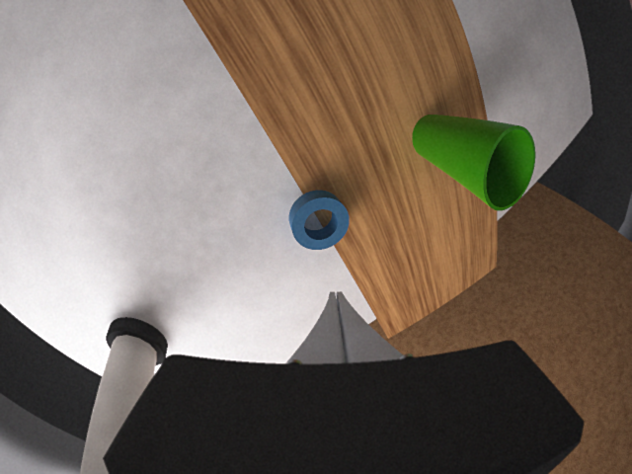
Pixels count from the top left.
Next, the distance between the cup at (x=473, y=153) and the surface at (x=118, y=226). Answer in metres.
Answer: Straight line: 0.313 metres.
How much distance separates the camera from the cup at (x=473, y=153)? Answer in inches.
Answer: The camera is 6.1 inches from the cup at (x=473, y=153).
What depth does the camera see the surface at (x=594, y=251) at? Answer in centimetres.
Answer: Depth: 39.1 centimetres.
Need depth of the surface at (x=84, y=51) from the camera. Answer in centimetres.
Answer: That's 12.0 centimetres.
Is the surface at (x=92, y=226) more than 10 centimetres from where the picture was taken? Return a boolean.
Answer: True
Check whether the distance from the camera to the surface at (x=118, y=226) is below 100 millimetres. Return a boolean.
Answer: False
